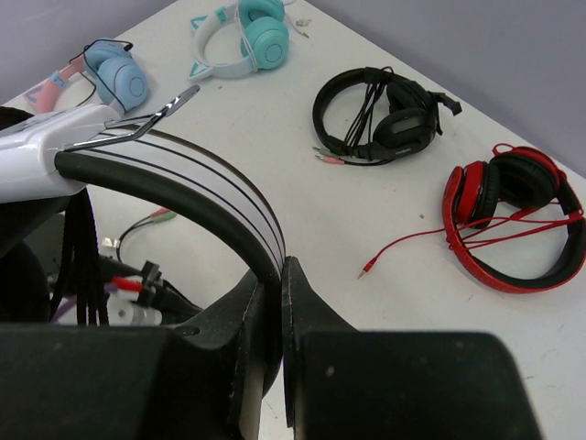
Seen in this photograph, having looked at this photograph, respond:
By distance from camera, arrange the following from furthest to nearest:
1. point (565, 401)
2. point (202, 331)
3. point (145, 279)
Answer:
point (565, 401) → point (145, 279) → point (202, 331)

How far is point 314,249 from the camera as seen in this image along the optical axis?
510 millimetres

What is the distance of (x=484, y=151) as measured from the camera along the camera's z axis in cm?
55.4

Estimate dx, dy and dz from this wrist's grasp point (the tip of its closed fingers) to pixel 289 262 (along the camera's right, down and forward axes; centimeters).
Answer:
(0.5, -0.3, -1.7)

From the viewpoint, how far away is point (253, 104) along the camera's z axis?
2.077 ft

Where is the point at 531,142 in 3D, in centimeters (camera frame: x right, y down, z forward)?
(37.4, -13.0, 55.7)

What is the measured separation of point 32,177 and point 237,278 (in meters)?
0.424

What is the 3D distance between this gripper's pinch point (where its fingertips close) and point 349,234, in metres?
0.375

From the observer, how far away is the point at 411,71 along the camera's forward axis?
2.078ft

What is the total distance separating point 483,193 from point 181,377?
468mm

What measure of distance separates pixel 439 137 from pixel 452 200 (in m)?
0.158

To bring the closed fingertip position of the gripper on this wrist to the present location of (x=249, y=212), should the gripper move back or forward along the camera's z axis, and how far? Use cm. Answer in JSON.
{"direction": "back", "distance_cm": 4.0}

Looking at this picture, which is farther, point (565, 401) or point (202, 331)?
point (565, 401)

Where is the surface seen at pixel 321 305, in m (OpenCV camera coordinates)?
(0.007, 0.021, 0.093)

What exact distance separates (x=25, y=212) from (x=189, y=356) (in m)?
0.109

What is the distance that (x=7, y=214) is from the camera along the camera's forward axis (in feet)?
0.368

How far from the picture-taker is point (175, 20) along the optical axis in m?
0.748

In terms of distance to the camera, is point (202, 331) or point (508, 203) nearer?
point (202, 331)

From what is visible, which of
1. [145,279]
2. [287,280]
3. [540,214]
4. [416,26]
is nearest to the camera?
[287,280]

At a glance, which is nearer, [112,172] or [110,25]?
[112,172]

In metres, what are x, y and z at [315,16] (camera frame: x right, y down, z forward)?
(0.045, -0.424, 0.721)

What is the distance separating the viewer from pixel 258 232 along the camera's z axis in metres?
0.109

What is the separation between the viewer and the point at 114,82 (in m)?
0.590

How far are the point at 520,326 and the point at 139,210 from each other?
0.559 metres

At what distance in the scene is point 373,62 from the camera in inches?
25.65

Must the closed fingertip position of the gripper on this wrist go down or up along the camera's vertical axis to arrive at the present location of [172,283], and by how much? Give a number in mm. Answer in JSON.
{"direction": "down", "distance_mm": 65}

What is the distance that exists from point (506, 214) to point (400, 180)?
0.507 feet
